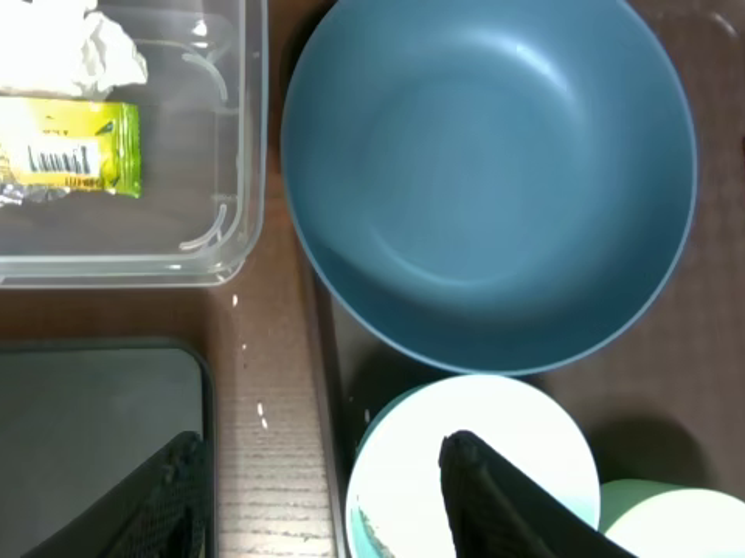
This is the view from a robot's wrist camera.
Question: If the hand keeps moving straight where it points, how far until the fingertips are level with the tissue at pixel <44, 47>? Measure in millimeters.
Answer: Roughly 171 millimeters.

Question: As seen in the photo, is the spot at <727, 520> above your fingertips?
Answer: No.

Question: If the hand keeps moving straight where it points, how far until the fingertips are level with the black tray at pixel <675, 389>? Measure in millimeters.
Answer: Roughly 165 millimeters.

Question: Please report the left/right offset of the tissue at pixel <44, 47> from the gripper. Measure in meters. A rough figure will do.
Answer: Maybe 0.12 meters to the left.

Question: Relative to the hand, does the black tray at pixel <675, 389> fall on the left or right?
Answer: Looks like right.

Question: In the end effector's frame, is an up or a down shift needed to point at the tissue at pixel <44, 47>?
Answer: In gripper coordinates, pointing straight at the tissue at pixel <44, 47> requires the gripper to move up.

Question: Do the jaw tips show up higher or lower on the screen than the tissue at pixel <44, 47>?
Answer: In the shot, the jaw tips appear lower than the tissue at pixel <44, 47>.

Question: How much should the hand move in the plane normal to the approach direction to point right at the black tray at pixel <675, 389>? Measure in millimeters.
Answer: The gripper should go 208 millimeters to the right and 115 millimeters down.

